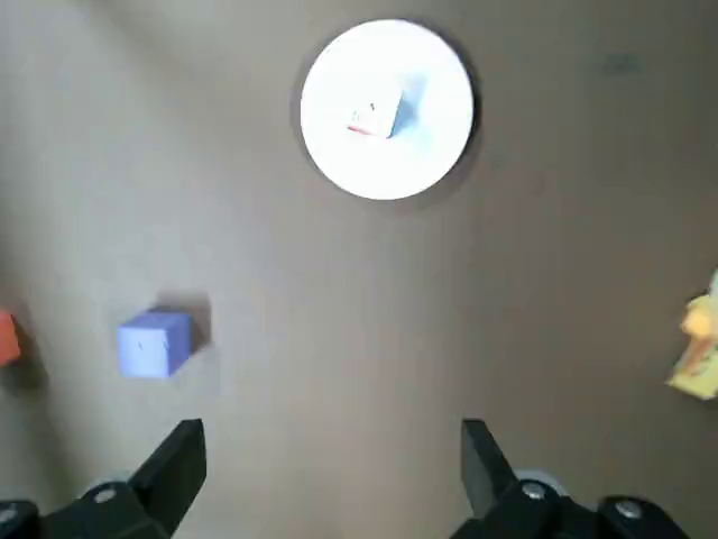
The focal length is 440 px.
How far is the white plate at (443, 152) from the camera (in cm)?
45.9
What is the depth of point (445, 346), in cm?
53.5
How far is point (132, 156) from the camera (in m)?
0.51
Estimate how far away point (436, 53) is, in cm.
45.4
